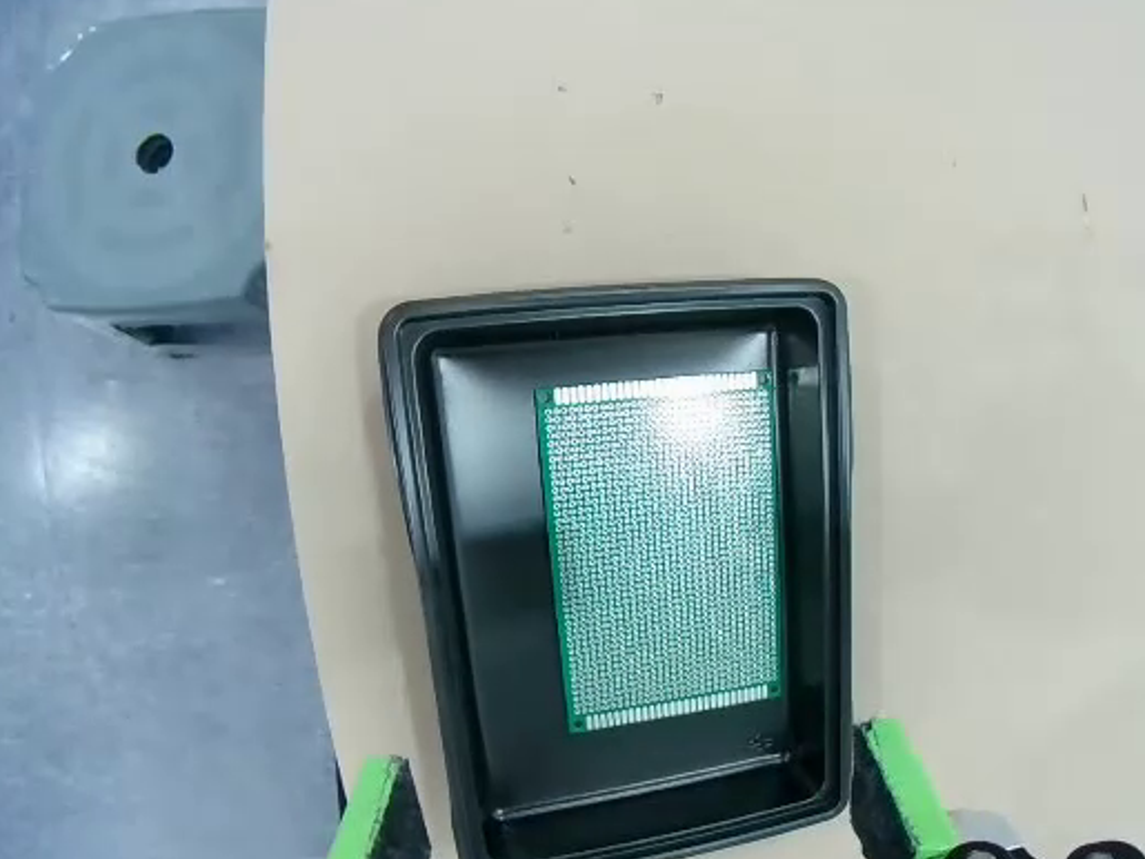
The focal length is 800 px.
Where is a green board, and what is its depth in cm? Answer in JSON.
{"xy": [663, 548], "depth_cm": 27.0}
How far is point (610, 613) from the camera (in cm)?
26.9
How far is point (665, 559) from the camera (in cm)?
27.1
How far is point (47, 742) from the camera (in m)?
0.983
